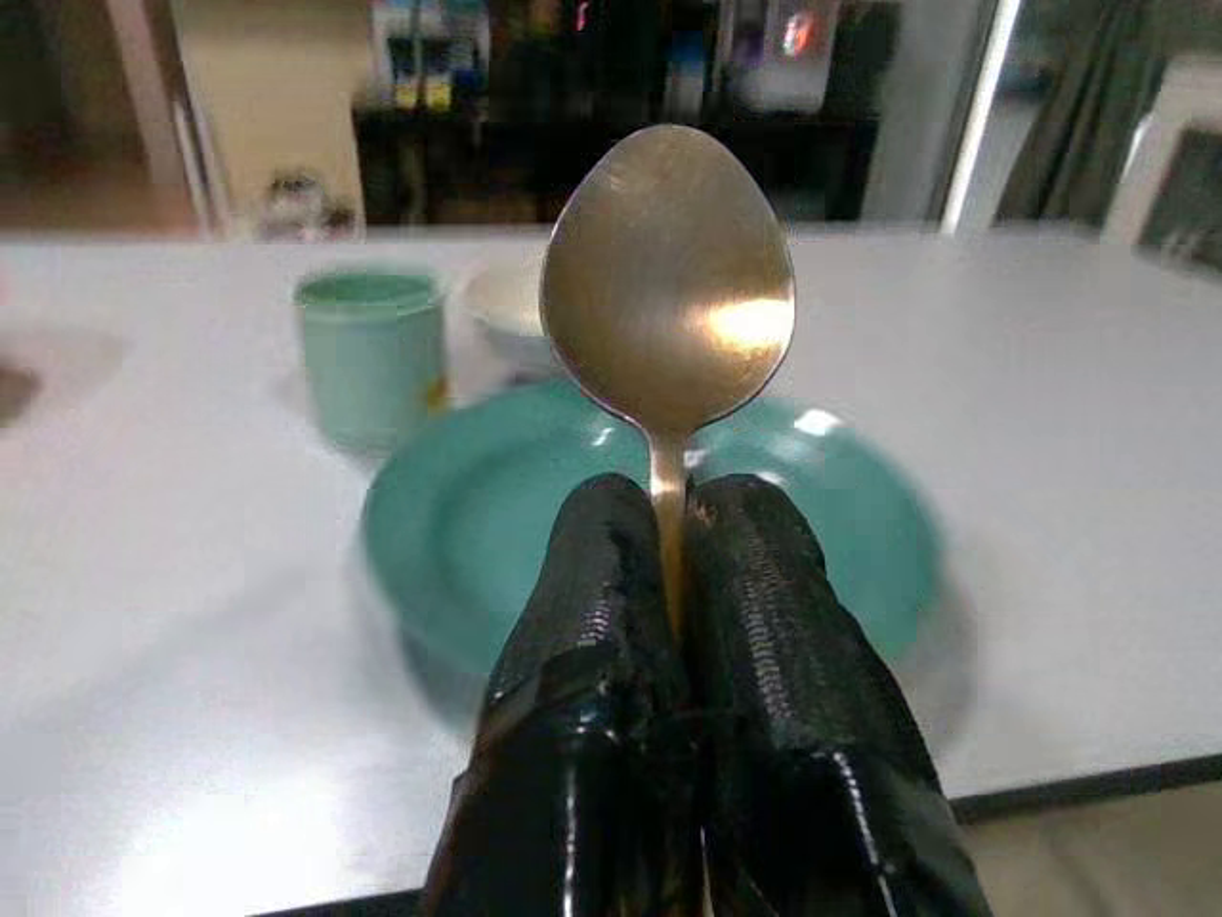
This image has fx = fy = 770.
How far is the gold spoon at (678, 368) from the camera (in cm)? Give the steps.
Physical span ~ 3.4 cm
Edges: (597, 404), (795, 318)
Apparent span = sqrt((795 - 597)**2 + (404 - 318)**2) = 216 px
Distance = focal length * physical span / apparent span = 770 * 3.4 / 216 = 12.1 cm
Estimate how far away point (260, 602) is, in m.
0.303
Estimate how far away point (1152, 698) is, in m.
0.280
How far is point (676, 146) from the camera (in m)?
0.130
